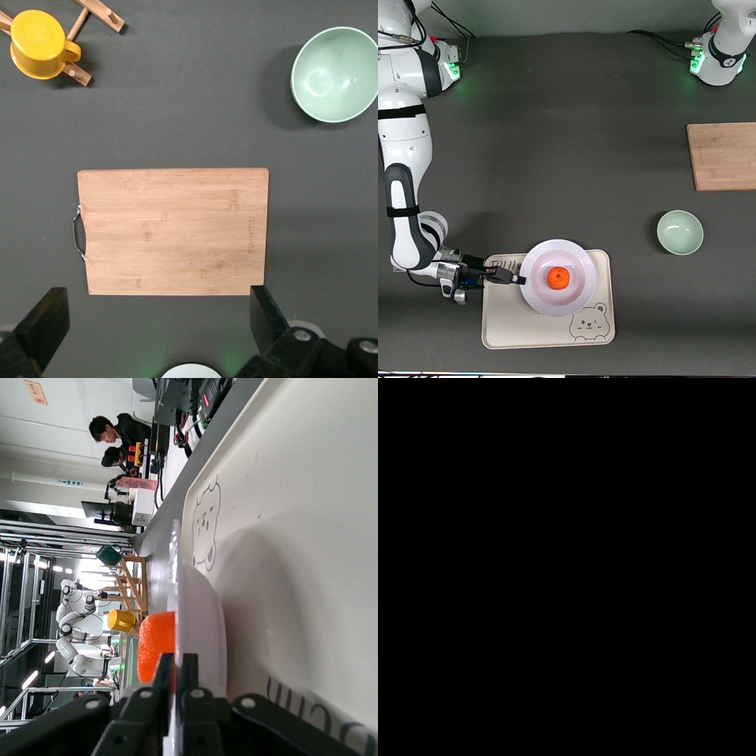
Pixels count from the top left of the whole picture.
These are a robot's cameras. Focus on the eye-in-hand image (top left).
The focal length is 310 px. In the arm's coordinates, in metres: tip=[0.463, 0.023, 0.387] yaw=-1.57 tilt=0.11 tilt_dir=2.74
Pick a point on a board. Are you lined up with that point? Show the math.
Board: at (172, 230)
Going straight down, the gripper lands at: (183, 183)
Error right in the image ≈ -0.020 m
Error up in the image ≈ -0.087 m
Image right, in the arm's axes = (cos(yaw), sin(yaw)) = (cos(-1.57), sin(-1.57)) = (0.001, -1.000)
Image up, in the arm's axes = (-sin(yaw), cos(yaw)) = (1.000, 0.001)
Move = error right · image right + error up · image up = -0.020 · (0.001, -1.000) + (-0.087) · (1.000, 0.001) = (-0.087, 0.020) m
Target = tip + move = (0.463, 0.023) + (-0.087, 0.020) = (0.376, 0.043) m
Length of the move = √((-0.087)² + 0.020²) = 0.089 m
Lined up (within 0.02 m)? 0.089 ≥ 0.02, so no
